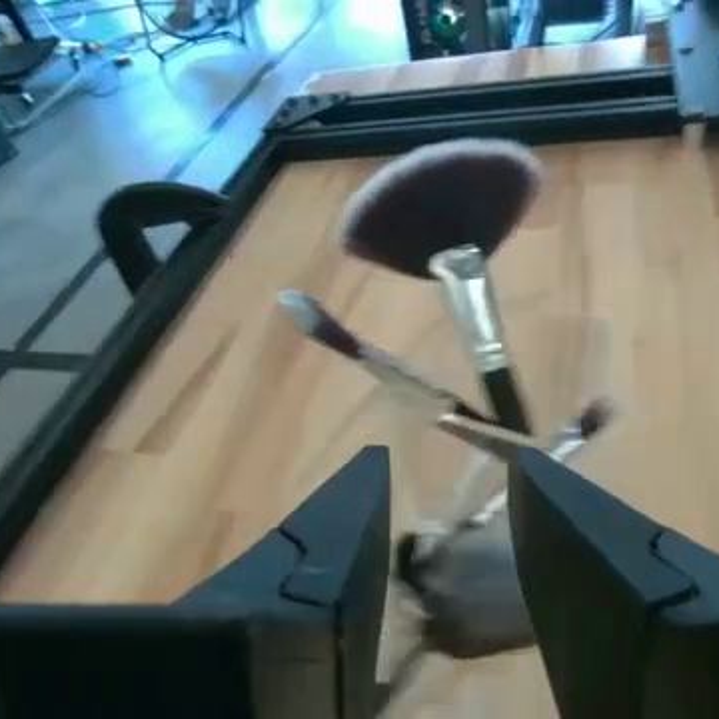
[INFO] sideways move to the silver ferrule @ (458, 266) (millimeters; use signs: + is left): -12
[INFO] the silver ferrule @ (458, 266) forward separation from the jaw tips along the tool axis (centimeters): 12.7
